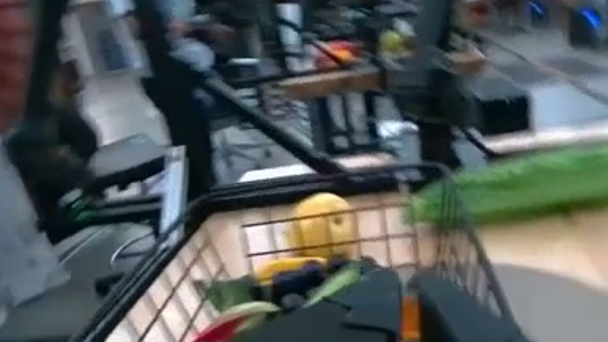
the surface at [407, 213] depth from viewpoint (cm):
63
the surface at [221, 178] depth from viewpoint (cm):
84
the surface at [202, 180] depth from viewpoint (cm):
79
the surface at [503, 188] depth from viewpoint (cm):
58
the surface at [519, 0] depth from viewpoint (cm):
481
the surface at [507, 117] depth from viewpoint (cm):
218
